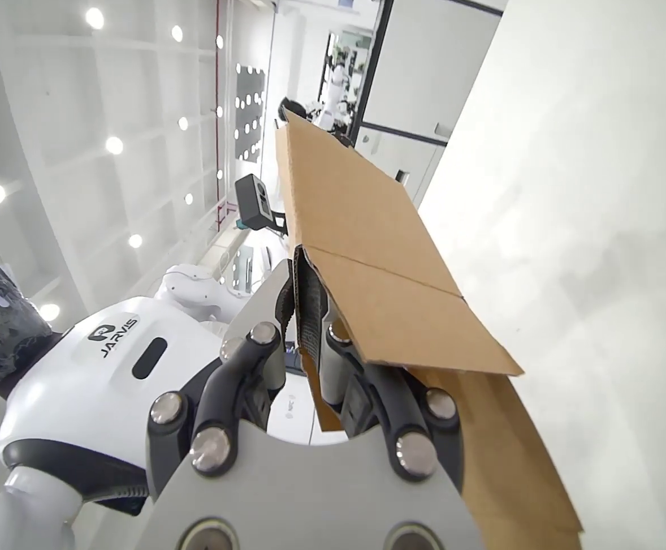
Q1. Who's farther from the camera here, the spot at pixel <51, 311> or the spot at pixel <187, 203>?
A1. the spot at pixel <187, 203>

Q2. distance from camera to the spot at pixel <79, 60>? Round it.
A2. The spot at pixel <79, 60> sits about 2.6 meters away.

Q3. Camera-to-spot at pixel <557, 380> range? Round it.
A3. Depth: 0.3 meters.

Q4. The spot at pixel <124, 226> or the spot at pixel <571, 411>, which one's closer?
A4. The spot at pixel <571, 411> is the nearer one.

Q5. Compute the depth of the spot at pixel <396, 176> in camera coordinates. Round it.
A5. Depth: 1.0 meters.

